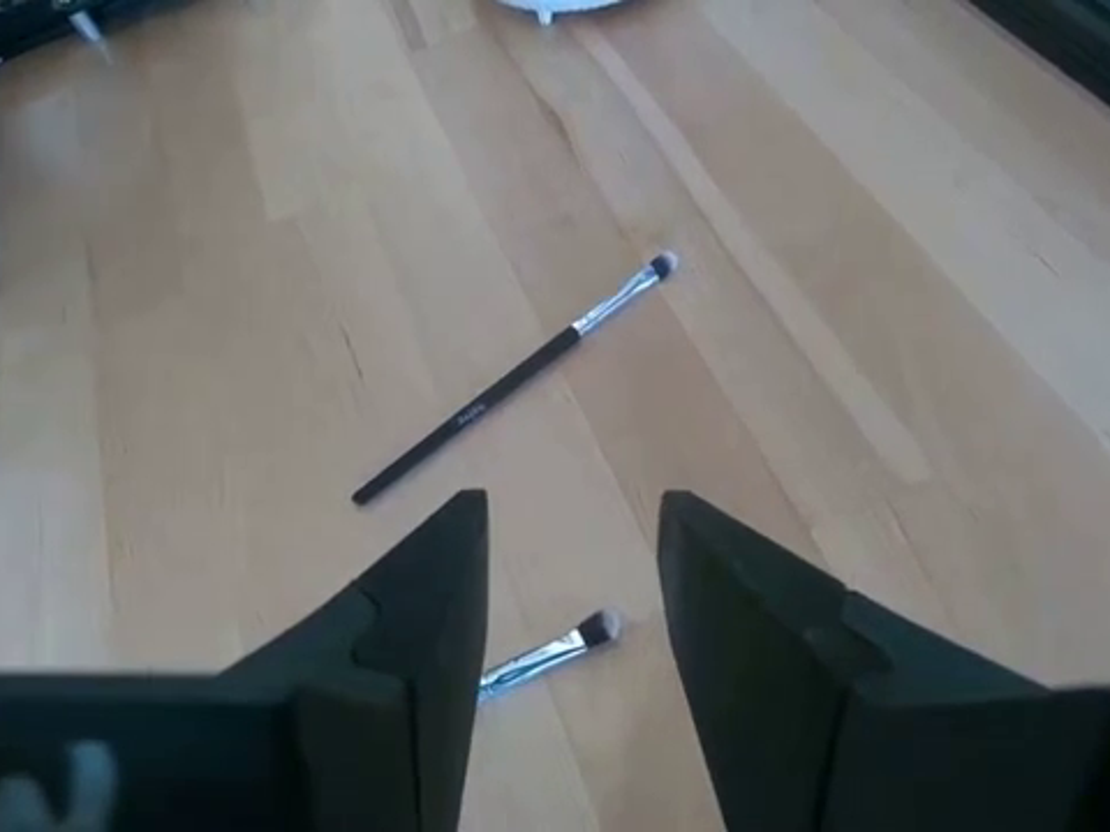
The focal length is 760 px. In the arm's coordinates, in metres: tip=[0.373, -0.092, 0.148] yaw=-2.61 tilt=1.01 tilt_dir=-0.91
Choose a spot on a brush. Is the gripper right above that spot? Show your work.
Brush: at (657, 269)
Going straight down, the gripper lands at: (637, 761)
Gap right in the image ≈ 0.026 m
Gap up in the image ≈ 0.176 m
Image right, in the arm's axes = (cos(yaw), sin(yaw)) = (cos(-2.61), sin(-2.61)) = (-0.862, -0.507)
Image up, in the arm's axes = (-sin(yaw), cos(yaw)) = (0.507, -0.862)
Move = gap right × image right + gap up × image up = 0.026 × (-0.862, -0.507) + 0.176 × (0.507, -0.862) = (0.067, -0.165) m
Goal = tip + move = (0.373, -0.092) + (0.067, -0.165) = (0.440, -0.257) m
Length of the move = √(0.067² + (-0.165)²) = 0.178 m
Lined up (within 0.02 m)? 0.178 ≥ 0.02, so no
